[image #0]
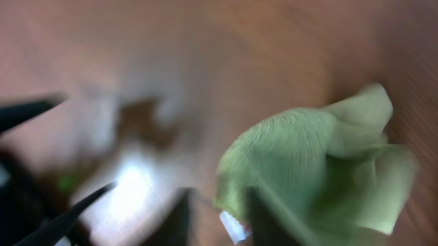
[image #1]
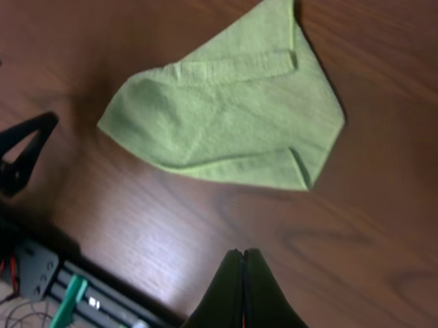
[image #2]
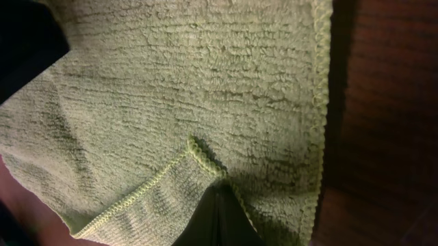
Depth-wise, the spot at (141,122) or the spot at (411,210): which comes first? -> spot at (411,210)
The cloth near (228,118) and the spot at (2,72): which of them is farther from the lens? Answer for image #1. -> spot at (2,72)
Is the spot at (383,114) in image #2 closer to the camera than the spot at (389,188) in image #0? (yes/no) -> yes
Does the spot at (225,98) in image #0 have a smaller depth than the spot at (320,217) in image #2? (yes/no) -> no
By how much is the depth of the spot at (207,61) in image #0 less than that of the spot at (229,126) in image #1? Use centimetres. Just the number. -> 7.4
